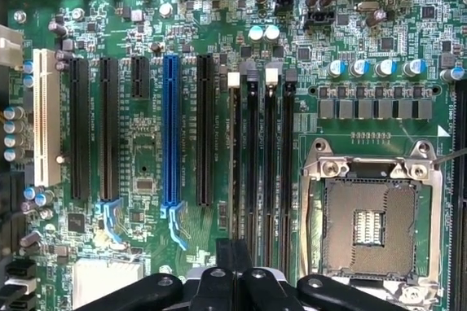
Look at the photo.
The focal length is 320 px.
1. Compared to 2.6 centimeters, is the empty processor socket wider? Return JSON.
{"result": true}
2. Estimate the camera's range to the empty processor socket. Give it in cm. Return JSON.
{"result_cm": 18.5}
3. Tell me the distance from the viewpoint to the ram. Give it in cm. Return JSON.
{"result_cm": 19.3}
